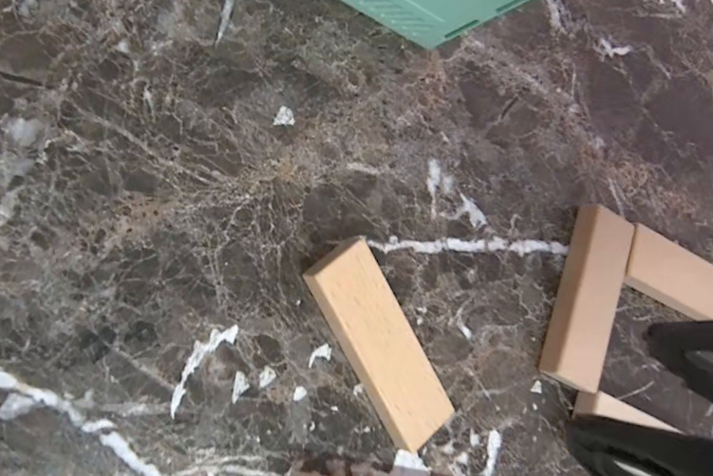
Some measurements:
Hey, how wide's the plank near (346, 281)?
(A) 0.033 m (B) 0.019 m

(A) 0.033 m

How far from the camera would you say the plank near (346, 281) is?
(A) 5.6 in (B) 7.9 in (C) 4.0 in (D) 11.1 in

(D) 11.1 in

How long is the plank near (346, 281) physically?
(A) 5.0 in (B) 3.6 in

(B) 3.6 in

